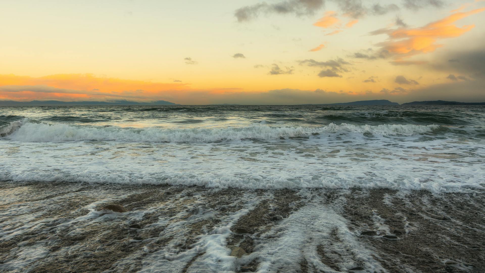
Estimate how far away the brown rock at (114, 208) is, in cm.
347.3
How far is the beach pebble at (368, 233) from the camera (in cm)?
290.4
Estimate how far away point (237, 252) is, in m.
2.49
